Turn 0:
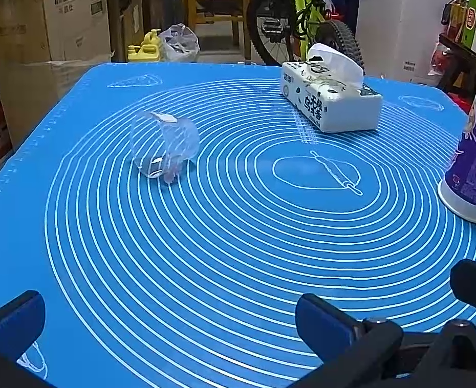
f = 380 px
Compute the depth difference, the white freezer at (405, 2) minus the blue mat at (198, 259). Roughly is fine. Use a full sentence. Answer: The white freezer at (405, 2) sits deeper in the scene than the blue mat at (198, 259), by 1046 mm.
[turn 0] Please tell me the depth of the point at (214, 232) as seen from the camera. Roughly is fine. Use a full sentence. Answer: Measured from the camera, the point at (214, 232) is 313 mm away.
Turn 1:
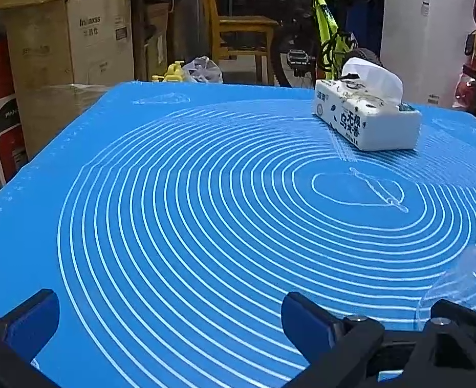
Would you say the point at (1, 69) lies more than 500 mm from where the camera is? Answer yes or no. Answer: Yes
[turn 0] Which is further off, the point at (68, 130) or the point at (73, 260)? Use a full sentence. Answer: In terms of distance to the camera, between the point at (68, 130) and the point at (73, 260) the larger belongs to the point at (68, 130).
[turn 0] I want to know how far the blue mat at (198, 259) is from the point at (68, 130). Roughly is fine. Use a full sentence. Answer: A straight line from the blue mat at (198, 259) to the point at (68, 130) would be 272 mm long.
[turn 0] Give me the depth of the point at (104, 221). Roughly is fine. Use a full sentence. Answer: In camera coordinates, the point at (104, 221) has a depth of 313 mm.
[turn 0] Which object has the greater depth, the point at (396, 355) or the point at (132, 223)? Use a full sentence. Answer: Between the point at (396, 355) and the point at (132, 223), the greater distance from the camera belongs to the point at (132, 223).
